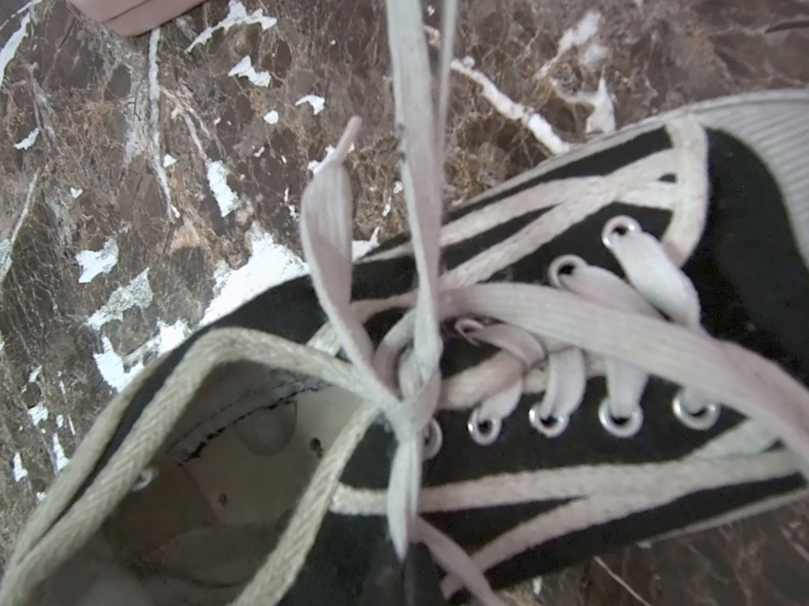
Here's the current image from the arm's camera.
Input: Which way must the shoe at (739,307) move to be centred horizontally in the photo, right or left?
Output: Left
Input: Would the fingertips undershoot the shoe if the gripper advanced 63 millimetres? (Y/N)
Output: N
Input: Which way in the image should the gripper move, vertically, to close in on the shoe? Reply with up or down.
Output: Up
